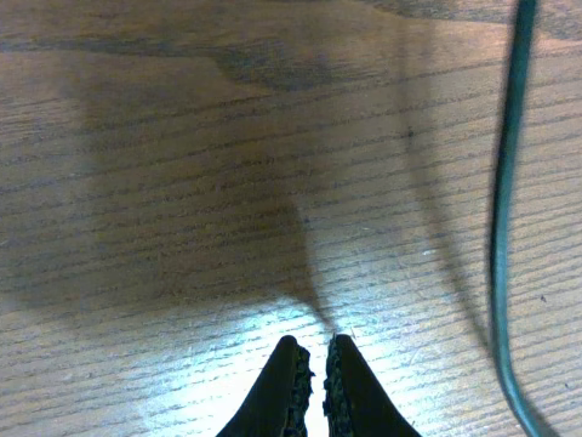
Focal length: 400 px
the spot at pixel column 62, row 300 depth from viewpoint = 0.106 m.
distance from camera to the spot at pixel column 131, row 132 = 0.101 m.
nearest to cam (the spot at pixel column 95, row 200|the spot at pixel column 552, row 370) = The spot at pixel column 95, row 200.
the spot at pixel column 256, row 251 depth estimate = 0.110 m.
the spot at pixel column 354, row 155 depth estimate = 0.109 m.
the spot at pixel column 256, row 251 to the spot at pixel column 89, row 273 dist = 0.044 m.
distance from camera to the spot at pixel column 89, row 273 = 0.106 m.
